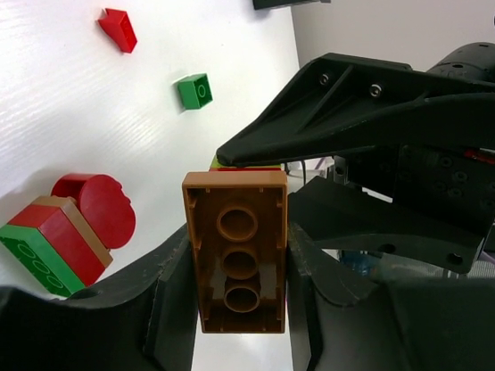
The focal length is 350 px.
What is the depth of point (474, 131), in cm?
13.8
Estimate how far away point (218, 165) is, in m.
0.159
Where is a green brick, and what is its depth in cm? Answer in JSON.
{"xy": [24, 242], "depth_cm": 21.1}
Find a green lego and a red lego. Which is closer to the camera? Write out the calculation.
Green lego: at (194, 90), depth ≈ 37.5 cm
Red lego: at (117, 27), depth ≈ 28.5 cm
Comparison: 28.5 < 37.5
Closer: red lego
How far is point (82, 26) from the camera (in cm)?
27.2
